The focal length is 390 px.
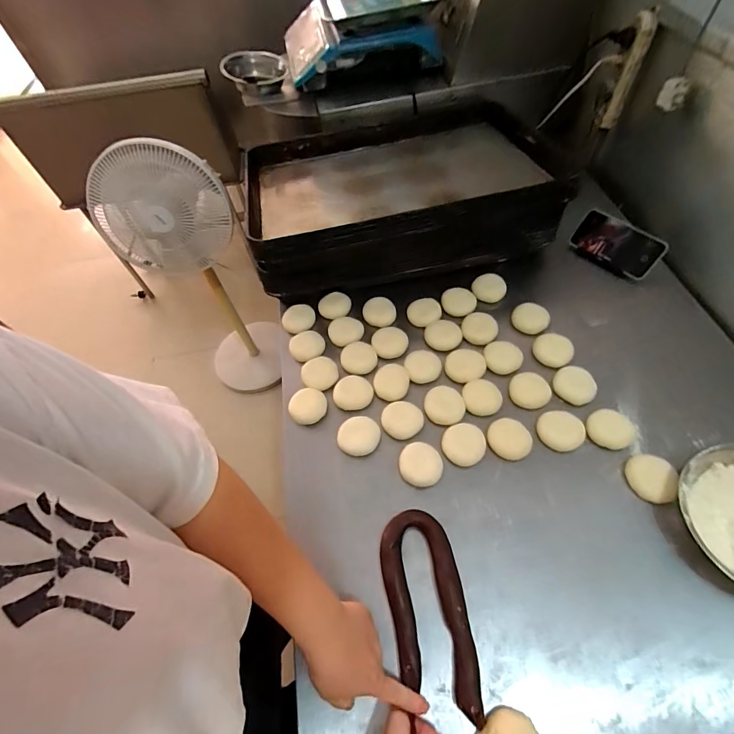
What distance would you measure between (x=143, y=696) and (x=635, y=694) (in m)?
0.52

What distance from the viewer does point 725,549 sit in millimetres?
502

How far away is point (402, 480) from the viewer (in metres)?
0.58

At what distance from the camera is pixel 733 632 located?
480mm

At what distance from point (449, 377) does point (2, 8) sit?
2.14 metres

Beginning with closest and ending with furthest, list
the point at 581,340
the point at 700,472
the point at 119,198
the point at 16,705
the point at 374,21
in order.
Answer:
the point at 16,705 < the point at 700,472 < the point at 581,340 < the point at 374,21 < the point at 119,198

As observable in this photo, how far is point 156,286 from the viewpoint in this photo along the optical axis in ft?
6.86

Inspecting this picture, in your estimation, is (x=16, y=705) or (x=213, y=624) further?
(x=213, y=624)

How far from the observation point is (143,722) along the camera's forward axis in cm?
18.9

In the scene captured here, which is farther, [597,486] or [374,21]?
[374,21]

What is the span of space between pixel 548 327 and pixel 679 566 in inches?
15.54

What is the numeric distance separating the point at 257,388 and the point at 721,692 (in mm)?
1510

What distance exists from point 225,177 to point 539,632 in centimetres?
182.4

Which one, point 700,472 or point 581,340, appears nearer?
point 700,472

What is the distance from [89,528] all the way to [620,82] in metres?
1.11

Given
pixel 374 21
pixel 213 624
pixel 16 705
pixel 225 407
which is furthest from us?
pixel 225 407

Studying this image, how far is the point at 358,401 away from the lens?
0.66 meters

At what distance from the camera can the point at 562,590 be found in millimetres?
497

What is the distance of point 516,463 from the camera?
23.38 inches

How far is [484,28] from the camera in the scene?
84.4 centimetres

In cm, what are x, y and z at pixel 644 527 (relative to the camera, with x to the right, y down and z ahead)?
(37.1, 21.4, 52.2)

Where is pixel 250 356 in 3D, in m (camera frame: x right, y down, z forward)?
(-0.508, -0.045, 1.701)

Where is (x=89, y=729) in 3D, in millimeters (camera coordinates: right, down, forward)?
(-120, 156, 168)
